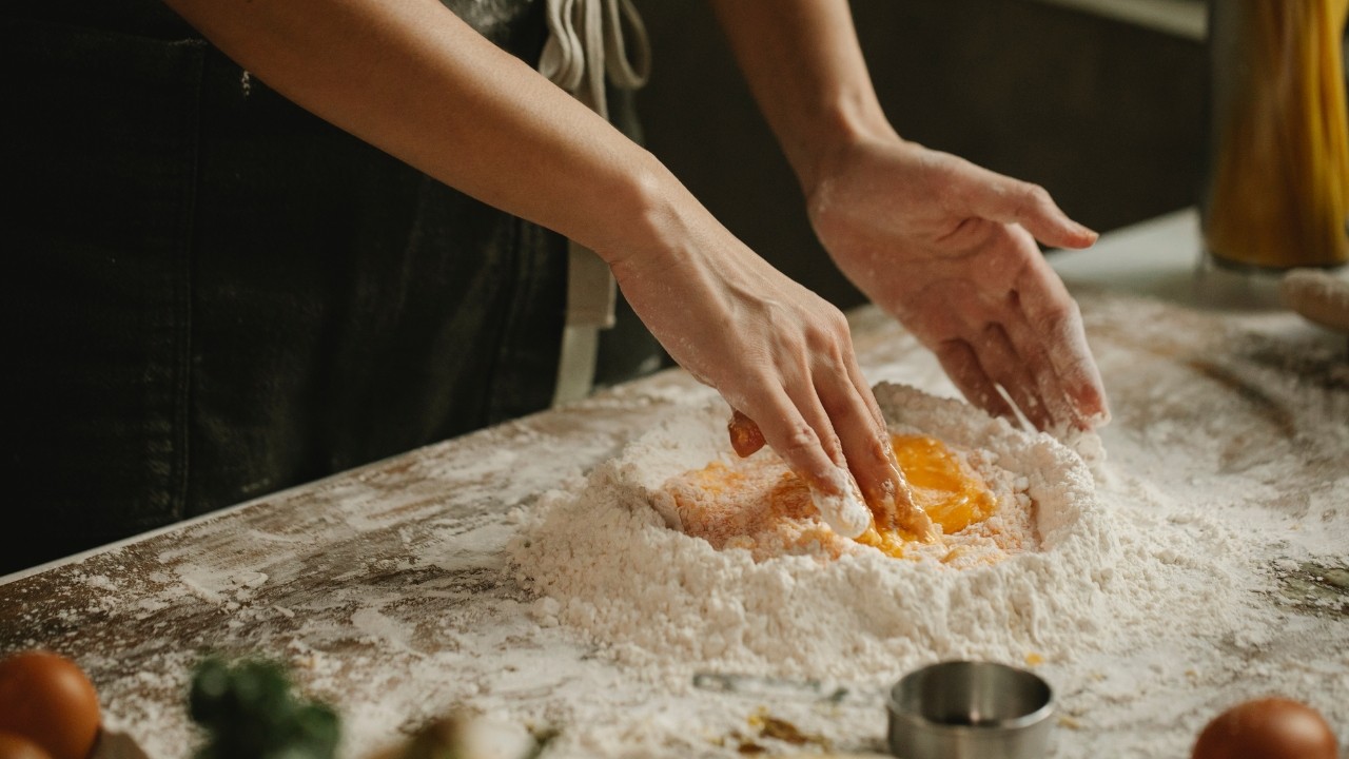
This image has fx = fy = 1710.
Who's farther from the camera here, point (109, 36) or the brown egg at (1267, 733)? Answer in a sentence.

In terms of distance to the camera, between point (109, 36) and the brown egg at (1267, 733) the larger belongs to point (109, 36).

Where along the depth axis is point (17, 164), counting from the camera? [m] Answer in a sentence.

The image puts point (17, 164) at a depth of 0.848 metres.

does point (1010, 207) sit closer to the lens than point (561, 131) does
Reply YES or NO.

NO.

